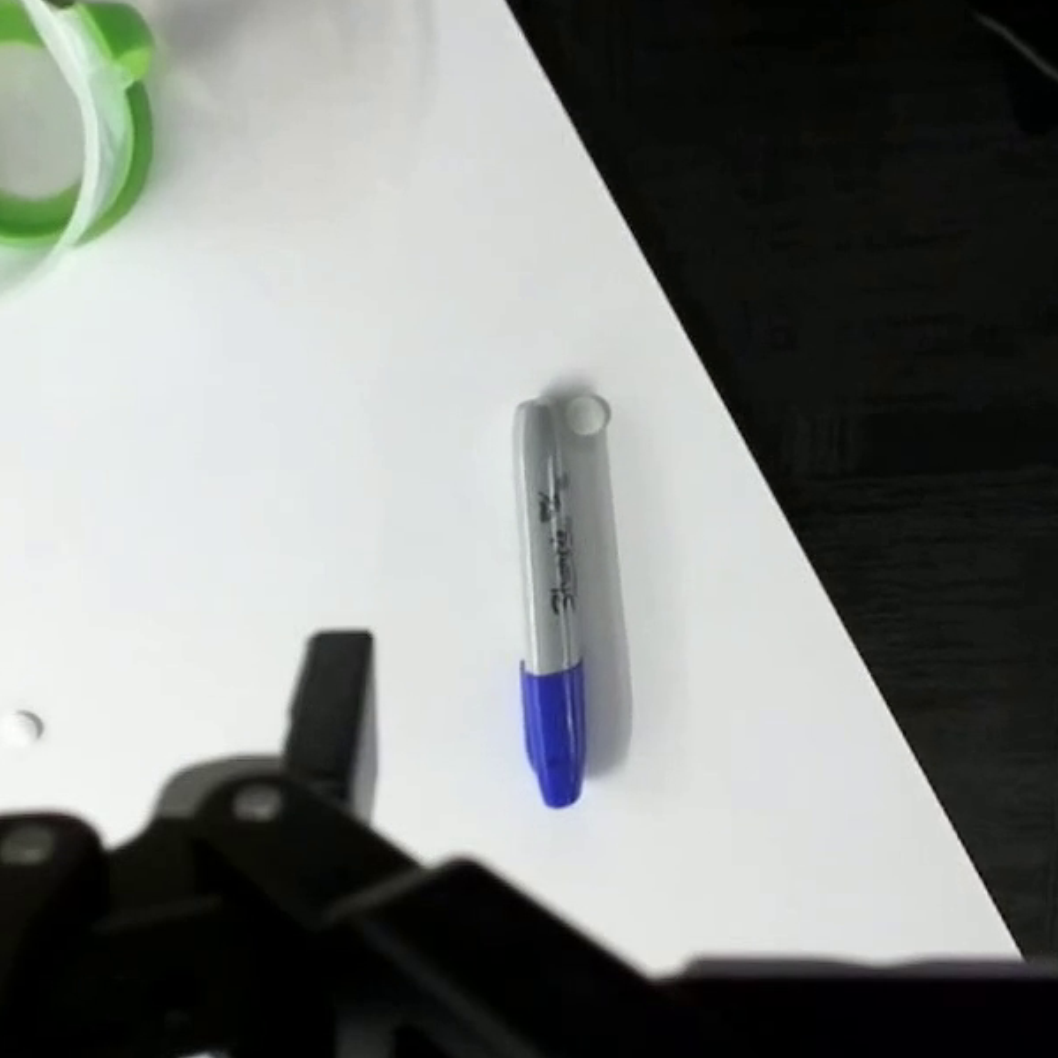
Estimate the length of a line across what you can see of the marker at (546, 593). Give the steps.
Real size ≈ 13.4 cm
Endpoints: (536, 401), (559, 808)
Size in the image = √((559 − 536)² + (808 − 401)²) = 408 px
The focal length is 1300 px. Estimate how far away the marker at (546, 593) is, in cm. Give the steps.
Depth = focal length × real size / size in the image = 1300 × 13.4 / 408 = 42.7 cm
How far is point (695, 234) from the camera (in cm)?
95.6
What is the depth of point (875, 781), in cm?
43.6
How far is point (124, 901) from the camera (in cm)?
11.0
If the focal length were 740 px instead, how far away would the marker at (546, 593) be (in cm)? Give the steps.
Depth = focal length × real size / size in the image = 740 × 13.4 / 408 = 24.3 cm
